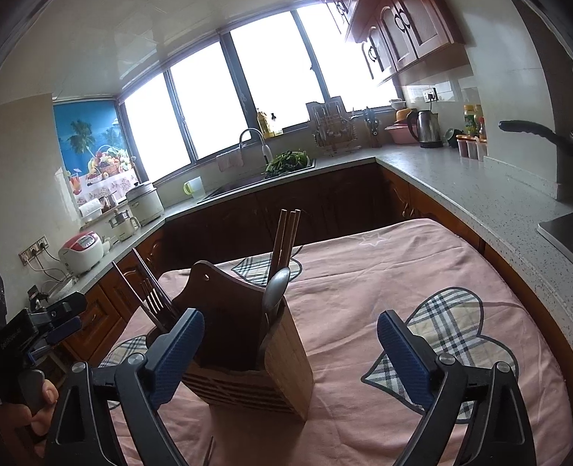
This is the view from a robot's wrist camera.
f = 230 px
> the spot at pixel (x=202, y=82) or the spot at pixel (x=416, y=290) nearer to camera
The spot at pixel (x=416, y=290).
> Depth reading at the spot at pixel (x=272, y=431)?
Around 18.9 centimetres.
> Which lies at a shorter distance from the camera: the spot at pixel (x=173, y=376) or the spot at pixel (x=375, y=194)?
The spot at pixel (x=173, y=376).
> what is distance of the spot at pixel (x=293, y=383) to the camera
Around 18.2 centimetres.
